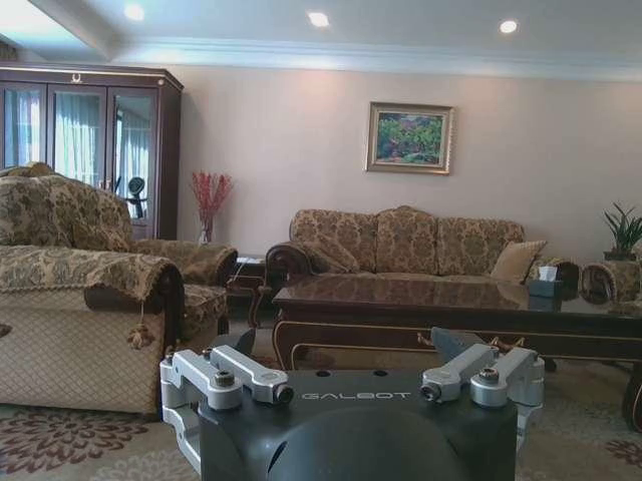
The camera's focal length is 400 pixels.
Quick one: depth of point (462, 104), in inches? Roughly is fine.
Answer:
Point (462, 104) lies at roughly 144 in from the camera.
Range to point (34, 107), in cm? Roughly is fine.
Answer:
The depth of point (34, 107) is 334 cm.
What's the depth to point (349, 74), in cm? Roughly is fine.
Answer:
In this image, the depth of point (349, 74) is roughly 365 cm.
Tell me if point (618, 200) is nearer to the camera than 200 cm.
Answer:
no
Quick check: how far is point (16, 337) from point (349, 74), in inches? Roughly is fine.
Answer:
The distance separating point (16, 337) and point (349, 74) is roughly 127 in.
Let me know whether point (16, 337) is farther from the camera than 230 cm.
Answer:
no
